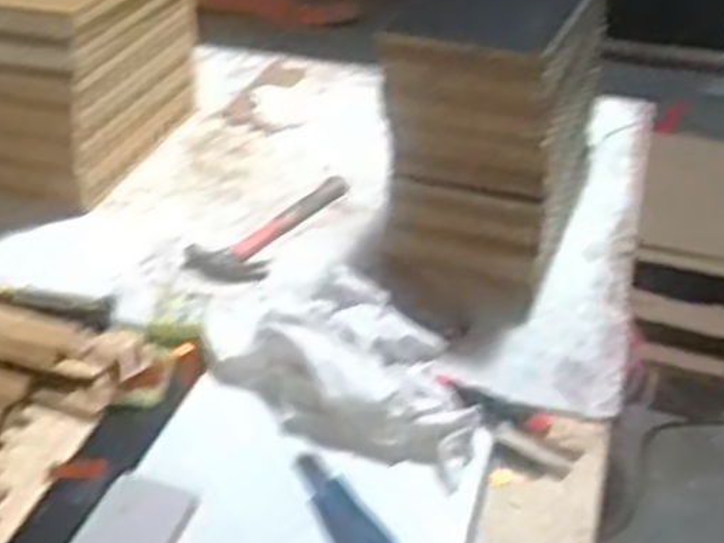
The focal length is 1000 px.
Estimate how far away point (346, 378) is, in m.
0.961
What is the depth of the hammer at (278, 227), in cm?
130.1
